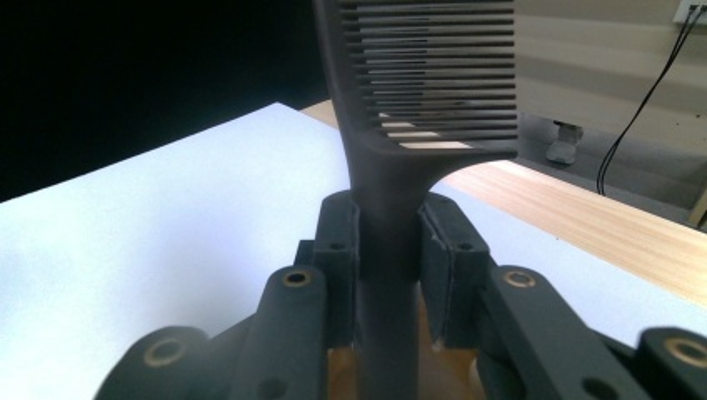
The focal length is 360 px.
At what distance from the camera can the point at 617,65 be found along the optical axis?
3.641ft

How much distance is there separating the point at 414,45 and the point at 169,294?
0.239 meters

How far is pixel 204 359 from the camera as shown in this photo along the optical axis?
0.188ft

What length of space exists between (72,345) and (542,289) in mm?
267

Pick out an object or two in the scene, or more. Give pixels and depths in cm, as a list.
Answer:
- comb [417, 107]: 7.8 cm

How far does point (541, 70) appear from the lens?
1296 mm

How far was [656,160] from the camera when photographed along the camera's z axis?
4.791 ft

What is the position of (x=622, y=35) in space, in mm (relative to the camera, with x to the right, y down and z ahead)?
(802, -486, 1067)

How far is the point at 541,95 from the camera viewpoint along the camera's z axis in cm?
133.6

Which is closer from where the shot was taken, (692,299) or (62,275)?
(692,299)

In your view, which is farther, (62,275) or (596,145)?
(596,145)

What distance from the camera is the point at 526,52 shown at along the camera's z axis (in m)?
1.310

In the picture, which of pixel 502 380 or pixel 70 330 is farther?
pixel 70 330

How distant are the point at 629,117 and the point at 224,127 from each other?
1.259m

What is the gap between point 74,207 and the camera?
13.73 inches

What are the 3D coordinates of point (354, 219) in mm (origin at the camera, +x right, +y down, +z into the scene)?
(0, 5, 87)

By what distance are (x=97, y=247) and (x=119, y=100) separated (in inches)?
12.42

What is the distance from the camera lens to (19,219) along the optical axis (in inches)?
13.47
